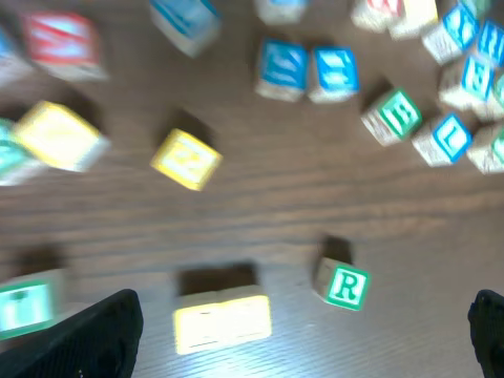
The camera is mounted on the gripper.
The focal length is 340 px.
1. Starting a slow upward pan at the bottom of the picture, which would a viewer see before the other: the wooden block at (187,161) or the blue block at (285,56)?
the wooden block
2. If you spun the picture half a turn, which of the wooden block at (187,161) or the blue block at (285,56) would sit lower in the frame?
the blue block
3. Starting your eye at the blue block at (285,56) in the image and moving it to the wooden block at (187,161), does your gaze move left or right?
left
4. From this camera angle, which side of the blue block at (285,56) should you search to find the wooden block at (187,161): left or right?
left
